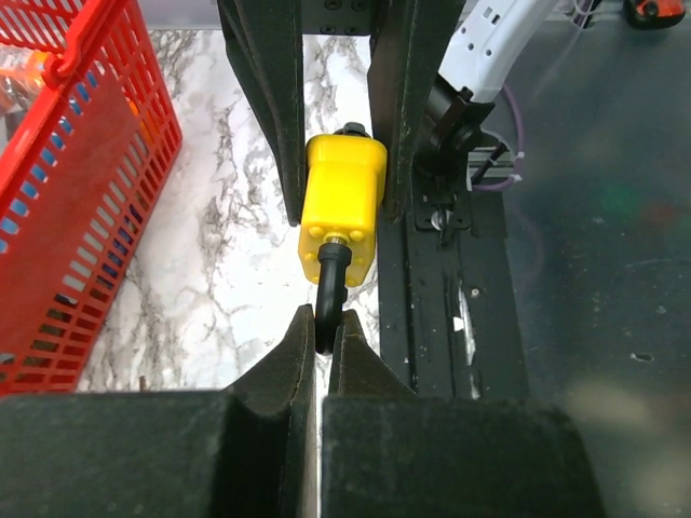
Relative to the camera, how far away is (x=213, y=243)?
0.519m

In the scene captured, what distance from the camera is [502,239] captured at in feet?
1.712

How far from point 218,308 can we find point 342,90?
0.353 m

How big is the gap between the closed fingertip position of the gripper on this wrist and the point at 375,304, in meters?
0.346

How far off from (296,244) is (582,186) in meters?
0.379

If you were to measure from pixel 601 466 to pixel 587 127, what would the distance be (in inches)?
17.01

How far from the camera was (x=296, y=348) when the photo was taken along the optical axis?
0.104 m

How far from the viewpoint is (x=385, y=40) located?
0.141 metres

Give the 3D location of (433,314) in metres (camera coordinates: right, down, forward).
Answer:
(0.098, 0.058, 0.489)

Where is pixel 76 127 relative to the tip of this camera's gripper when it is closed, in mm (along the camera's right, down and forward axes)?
(-220, -132, 198)

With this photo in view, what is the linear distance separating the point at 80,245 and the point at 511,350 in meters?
0.458

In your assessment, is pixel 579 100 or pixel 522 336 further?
pixel 579 100

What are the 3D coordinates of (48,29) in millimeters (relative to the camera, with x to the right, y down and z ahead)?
(-326, -254, 454)

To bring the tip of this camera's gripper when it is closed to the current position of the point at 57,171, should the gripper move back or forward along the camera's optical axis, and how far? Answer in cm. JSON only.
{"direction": "forward", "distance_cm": 19.2}

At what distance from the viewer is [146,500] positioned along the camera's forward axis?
0.096ft

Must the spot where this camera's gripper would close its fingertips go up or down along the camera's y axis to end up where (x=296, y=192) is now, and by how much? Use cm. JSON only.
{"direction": "up", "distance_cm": 4.3}

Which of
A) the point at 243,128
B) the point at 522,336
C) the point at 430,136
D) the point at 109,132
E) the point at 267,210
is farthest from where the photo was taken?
the point at 243,128

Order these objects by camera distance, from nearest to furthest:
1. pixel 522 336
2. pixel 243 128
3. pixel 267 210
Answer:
pixel 522 336, pixel 267 210, pixel 243 128

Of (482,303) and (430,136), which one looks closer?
(430,136)

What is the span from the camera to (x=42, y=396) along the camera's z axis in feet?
0.113

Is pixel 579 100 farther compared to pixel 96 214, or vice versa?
pixel 579 100

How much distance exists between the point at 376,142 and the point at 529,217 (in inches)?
17.80

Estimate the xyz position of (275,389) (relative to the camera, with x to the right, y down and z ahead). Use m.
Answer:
(-0.014, 0.023, 0.079)

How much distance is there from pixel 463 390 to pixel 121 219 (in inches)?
16.41

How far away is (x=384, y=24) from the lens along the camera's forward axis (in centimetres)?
14.2

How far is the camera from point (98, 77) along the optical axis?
0.360 metres

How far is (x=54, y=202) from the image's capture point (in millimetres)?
347
